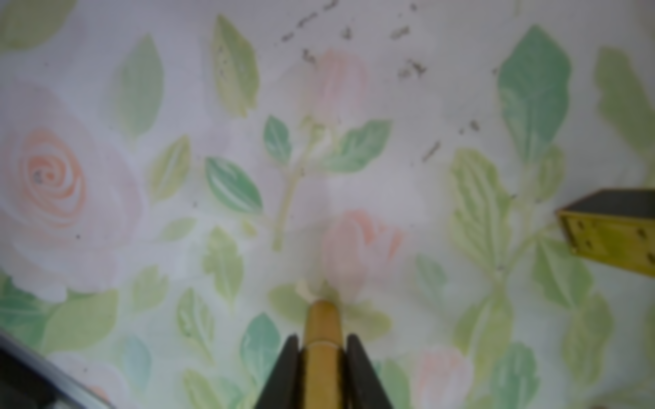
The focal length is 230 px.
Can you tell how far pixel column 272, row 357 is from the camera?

approximately 12.8 centimeters

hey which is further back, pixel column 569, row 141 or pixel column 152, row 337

pixel column 152, row 337

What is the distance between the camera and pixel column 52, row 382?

approximately 14.3 centimeters

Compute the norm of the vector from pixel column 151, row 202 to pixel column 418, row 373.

approximately 16.7 centimeters

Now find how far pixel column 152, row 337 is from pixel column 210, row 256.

approximately 6.0 centimeters

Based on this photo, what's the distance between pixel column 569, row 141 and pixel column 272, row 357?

approximately 17.7 centimeters

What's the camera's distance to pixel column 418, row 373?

approximately 12.2 centimeters

